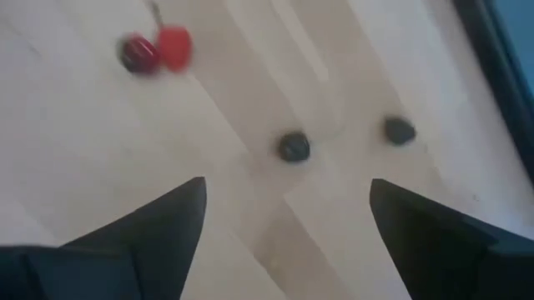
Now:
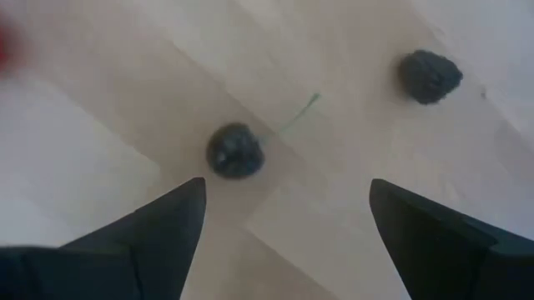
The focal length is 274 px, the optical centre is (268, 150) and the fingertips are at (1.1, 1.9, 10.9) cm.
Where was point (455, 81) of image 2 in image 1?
[413, 136]
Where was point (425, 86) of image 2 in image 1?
[398, 136]
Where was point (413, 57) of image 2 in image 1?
[393, 120]
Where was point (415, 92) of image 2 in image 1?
[392, 138]
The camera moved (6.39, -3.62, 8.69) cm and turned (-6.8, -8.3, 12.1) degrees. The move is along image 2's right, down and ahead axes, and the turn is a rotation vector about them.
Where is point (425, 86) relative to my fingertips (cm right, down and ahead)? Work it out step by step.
Same point in image 1: (398, 136)
Lens distortion: small
Corrected for the turn = (398, 136) rotated by (6.8, 8.3, -12.1) degrees = (443, 66)
Parallax in y = 66 − 86 = -20 px
Pixels from centre = 66 − 150 = -84 px
Depth = (focal length × move down − pixels from centre × move ahead) / parallax = (274 × (-3.62) − (-84) × 8.69) / (-20) = (-991.88 − (-729.96)) / (-20) = -261.92 / (-20) = 13.1 cm
Right of the camera = (x − centre x) × depth / focal length = (425 − 268) × 13.1 / 274 = 7.5 cm
Down from the camera = (y − centre y) × depth / focal length = (86 − 150) × 13.1 / 274 = -3.1 cm
From the fingertips = (right, down, depth) − fingertips = (7.5, -3.1, 13.1) − (1.1, 1.9, 10.9) = (6.4, -5.0, 2.2) cm
If I closed now, would that point be between the fingertips? no
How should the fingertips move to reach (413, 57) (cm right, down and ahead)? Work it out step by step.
Same point in image 1: (393, 120)
Lens distortion: small
Corrected for the turn = (393, 120) rotated by (6.8, 8.3, -12.1) degrees = (435, 50)
Parallax in x = 435 − 413 = 22 px
Pixels from centre = 435 − 268 = 167 px
Depth = (focal length × move right − pixels from centre × move ahead) / parallax = (274 × 6.39 − 167 × 8.69) / 22 = (1750.86 − 1451.23) / 22 = 299.63 / 22 = 13.6 cm
Right of the camera = (x − centre x) × depth / focal length = (413 − 268) × 13.6 / 274 = 7.2 cm
Down from the camera = (y − centre y) × depth / focal length = (57 − 150) × 13.6 / 274 = -4.6 cm
From the fingertips = (right, down, depth) − fingertips = (7.2, -4.6, 13.6) − (1.1, 1.9, 10.9) = (6.1, -6.5, 2.7) cm
If I closed now, would that point be between the fingertips? no
